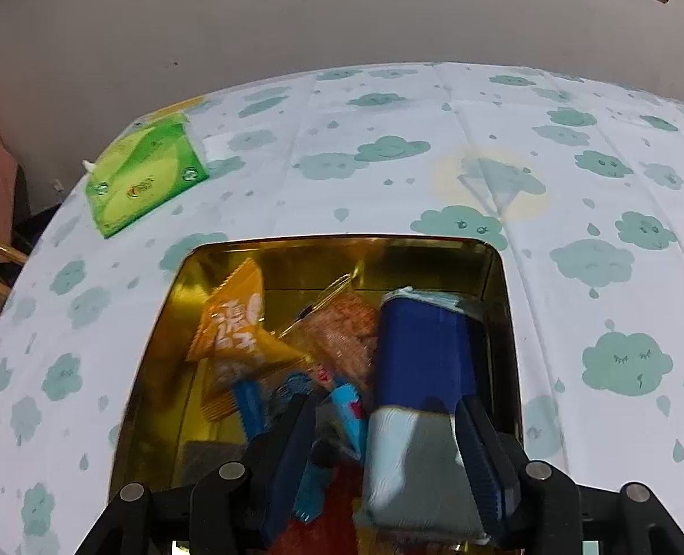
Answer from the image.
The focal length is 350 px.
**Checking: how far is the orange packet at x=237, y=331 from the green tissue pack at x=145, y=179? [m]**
approx. 0.232 meters

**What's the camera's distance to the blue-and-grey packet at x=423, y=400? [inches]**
approx. 5.2 inches

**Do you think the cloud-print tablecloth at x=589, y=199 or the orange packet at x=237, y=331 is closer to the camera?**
the orange packet

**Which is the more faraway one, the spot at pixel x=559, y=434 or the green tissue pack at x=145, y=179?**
the green tissue pack at x=145, y=179

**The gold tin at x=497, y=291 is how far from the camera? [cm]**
approx. 15.3 centimeters

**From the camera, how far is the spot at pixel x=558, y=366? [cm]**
approx. 16.6 centimeters

